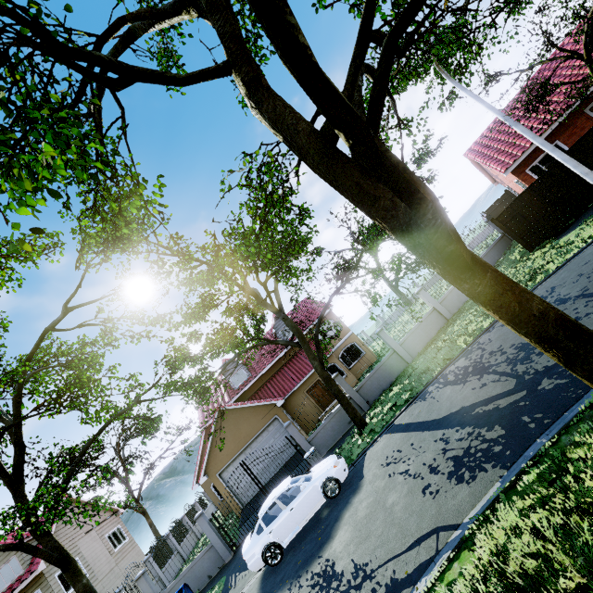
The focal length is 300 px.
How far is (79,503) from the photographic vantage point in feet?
33.8

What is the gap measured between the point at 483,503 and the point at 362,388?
11.4m

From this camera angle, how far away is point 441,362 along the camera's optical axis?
41.0 feet

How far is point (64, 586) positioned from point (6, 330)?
18.8m

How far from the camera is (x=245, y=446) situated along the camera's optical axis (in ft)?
63.2

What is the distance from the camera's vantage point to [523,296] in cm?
326

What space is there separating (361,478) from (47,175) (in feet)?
36.2

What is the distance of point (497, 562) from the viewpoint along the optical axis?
12.9 ft

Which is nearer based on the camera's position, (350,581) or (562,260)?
(350,581)

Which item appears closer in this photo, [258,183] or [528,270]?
[258,183]

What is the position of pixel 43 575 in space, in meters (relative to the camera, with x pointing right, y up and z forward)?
(-14.68, -16.18, 17.17)

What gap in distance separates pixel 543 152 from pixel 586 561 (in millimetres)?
21839

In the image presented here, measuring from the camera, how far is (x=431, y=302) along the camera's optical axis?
17.9 metres

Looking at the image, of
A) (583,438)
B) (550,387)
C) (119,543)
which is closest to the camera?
(583,438)

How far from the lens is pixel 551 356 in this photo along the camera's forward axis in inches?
133

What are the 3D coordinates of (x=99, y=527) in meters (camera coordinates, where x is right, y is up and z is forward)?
(-14.96, -17.57, 22.53)

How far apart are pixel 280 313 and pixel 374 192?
12.0m

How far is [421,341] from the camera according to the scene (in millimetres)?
17312

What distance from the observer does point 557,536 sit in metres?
3.73

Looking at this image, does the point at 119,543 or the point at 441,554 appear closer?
the point at 441,554

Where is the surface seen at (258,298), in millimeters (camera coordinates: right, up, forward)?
(-2031, -125, 16047)

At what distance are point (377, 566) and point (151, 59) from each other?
12.9 m

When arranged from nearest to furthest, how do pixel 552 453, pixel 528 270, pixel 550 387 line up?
pixel 552 453 → pixel 550 387 → pixel 528 270
